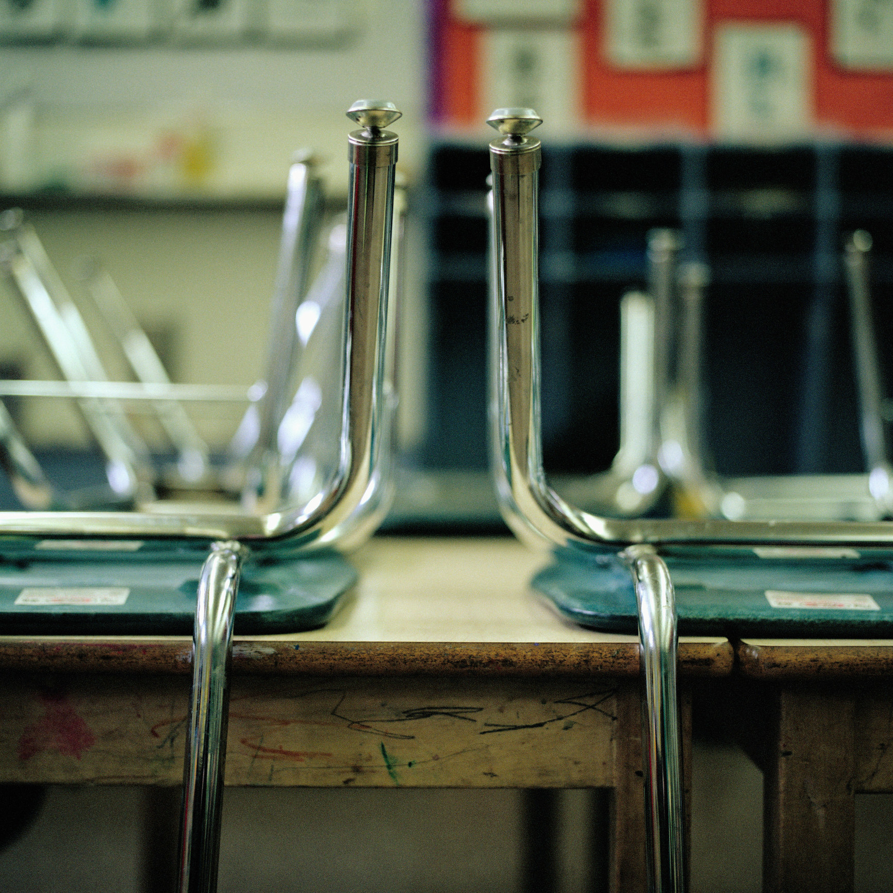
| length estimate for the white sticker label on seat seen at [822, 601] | 6.1 cm. |
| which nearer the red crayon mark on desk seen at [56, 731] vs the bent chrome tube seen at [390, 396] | The red crayon mark on desk. |
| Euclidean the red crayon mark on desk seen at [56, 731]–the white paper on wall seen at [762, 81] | 239.2 cm. |
